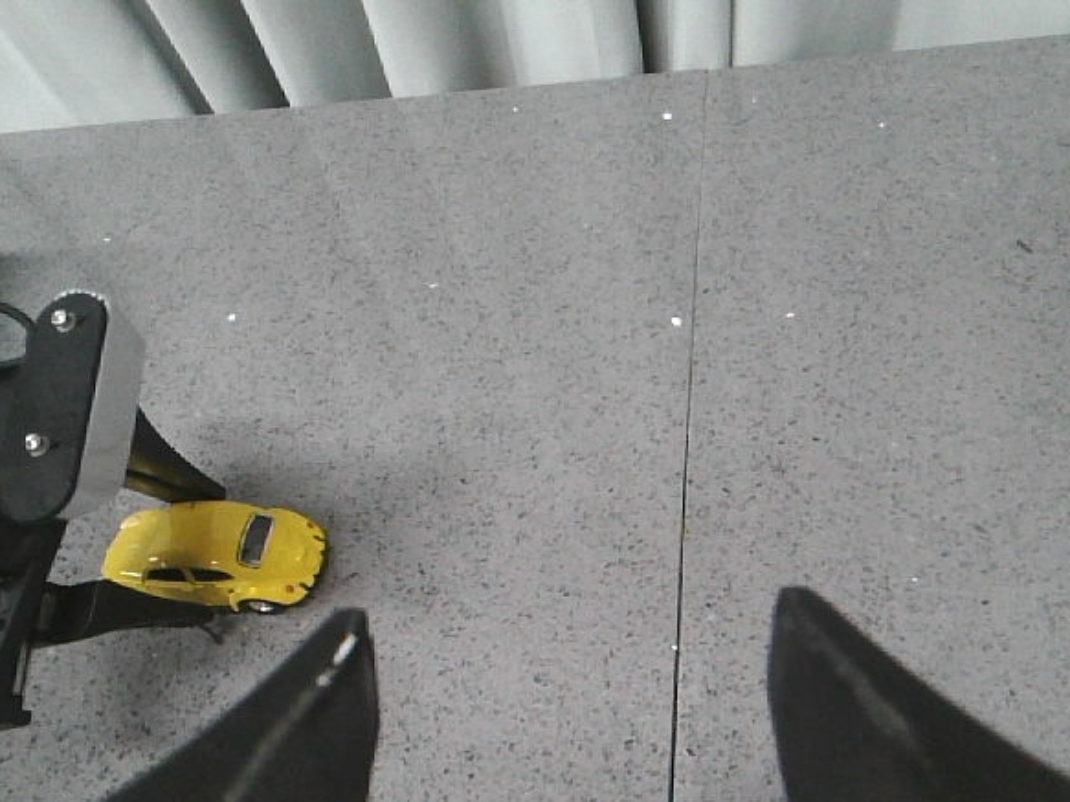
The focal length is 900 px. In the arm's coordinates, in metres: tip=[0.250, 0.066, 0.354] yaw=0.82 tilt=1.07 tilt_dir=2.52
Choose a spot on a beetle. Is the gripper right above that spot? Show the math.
Beetle: pixel (211, 555)
Where the gripper would land: below the picture
Offset right in the picture ≈ -0.206 m
Offset up in the picture ≈ 0.156 m
Picture right, in the arm's axes = (cos(yaw), sin(yaw)) = (cos(0.82), sin(0.82)) = (0.682, 0.731)
Picture up, in the arm's axes = (-sin(yaw), cos(yaw)) = (-0.731, 0.682)
Move = offset right * picture right + offset up * picture up = -0.206 * (0.682, 0.731) + 0.156 * (-0.731, 0.682) = (-0.255, -0.044) m
Target = tip + move = (0.250, 0.066) + (-0.255, -0.044) = (-0.005, 0.022) m
Length of the move = sqrt((-0.255)^2 + (-0.044)^2) = 0.259 m
Lined up (within 0.02 m)? 0.259 >= 0.02, so no
